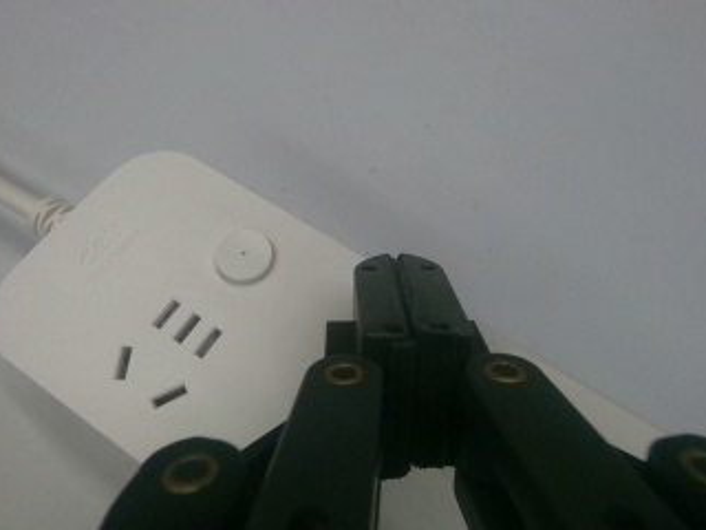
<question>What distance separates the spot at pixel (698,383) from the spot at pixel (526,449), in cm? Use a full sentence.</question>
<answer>The spot at pixel (526,449) lies at a distance from the spot at pixel (698,383) of about 12.2 cm.</answer>
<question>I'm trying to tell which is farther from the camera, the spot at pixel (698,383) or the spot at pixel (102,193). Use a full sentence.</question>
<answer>Ranking the spot at pixel (698,383) and the spot at pixel (102,193) by depth, the farther comes out as the spot at pixel (698,383).</answer>
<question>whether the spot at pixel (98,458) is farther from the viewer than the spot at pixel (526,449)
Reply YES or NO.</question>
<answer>YES</answer>
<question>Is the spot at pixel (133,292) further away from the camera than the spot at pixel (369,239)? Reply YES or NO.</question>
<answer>NO</answer>
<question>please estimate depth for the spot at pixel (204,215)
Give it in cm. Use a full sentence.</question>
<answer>The distance from the camera to the spot at pixel (204,215) is 12.2 cm.</answer>
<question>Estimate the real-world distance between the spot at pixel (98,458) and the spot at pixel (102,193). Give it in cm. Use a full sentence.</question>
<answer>Measured point to point, the spot at pixel (98,458) and the spot at pixel (102,193) are 7.0 cm apart.</answer>
